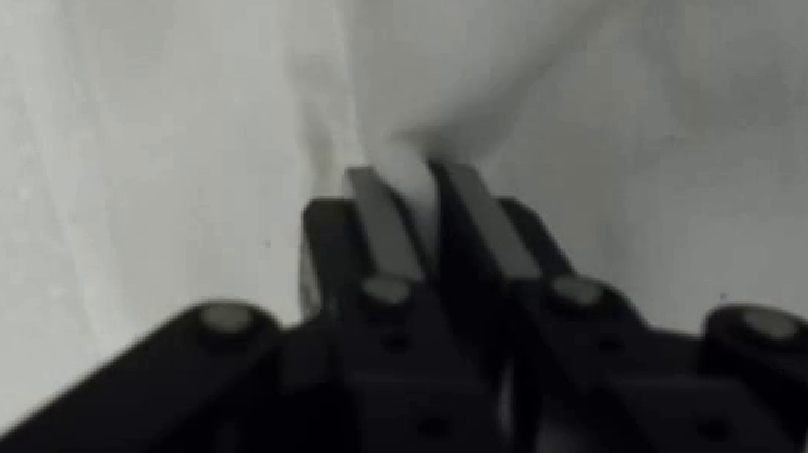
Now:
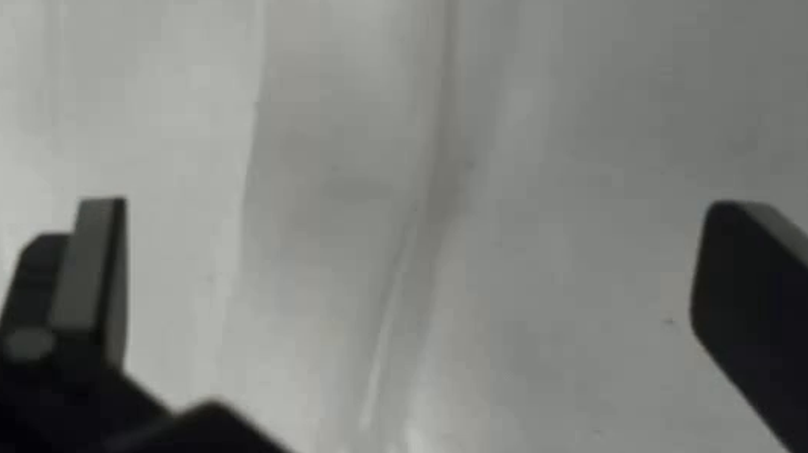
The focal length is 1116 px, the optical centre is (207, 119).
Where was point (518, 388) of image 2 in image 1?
hidden
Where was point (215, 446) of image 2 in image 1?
on the gripper
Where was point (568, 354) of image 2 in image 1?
hidden
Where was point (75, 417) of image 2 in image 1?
on the gripper
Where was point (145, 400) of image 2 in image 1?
on the gripper
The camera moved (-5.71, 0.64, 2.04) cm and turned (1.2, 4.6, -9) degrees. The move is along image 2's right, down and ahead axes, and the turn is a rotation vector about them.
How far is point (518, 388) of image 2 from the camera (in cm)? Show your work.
Same point in image 1: hidden, so can't triangulate
Depth ≈ 23.5 cm
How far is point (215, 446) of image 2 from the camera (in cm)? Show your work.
Same point in image 1: it moves with the camera, so can't triangulate
Depth ≈ 9.6 cm
